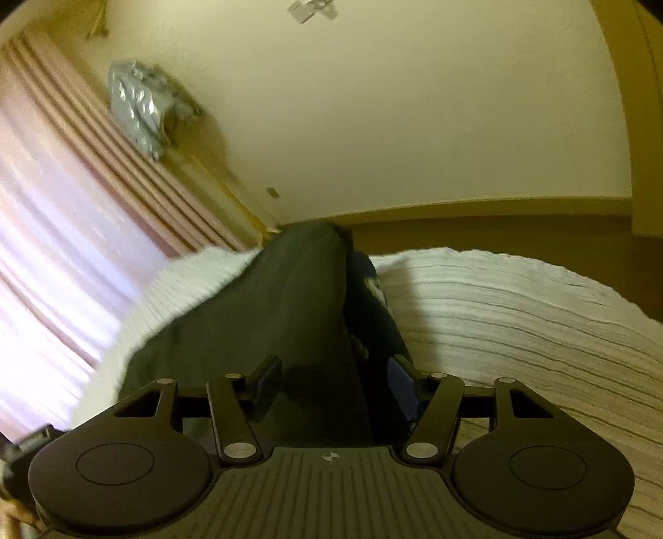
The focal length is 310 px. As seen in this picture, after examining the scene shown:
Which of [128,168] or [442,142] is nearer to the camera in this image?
[442,142]

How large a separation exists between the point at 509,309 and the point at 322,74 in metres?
1.19

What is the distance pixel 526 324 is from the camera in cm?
23.0

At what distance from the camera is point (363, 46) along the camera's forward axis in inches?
33.84

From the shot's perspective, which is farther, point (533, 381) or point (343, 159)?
point (343, 159)

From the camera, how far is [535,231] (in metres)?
1.02

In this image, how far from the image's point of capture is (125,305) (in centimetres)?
151.0

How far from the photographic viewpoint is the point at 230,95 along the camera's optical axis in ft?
4.33

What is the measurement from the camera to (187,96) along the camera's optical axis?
1.43 meters

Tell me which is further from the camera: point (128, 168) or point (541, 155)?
point (128, 168)

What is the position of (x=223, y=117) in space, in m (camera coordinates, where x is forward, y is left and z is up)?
(1.484, 0.617, 0.951)

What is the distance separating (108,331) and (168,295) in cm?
103.1

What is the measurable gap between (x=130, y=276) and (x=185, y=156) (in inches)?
31.53

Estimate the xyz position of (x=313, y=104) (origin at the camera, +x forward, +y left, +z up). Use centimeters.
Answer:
(119.2, 8.5, 79.5)

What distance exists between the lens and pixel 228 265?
67.2 cm

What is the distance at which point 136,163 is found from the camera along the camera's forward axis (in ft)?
4.74

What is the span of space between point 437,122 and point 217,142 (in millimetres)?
1339
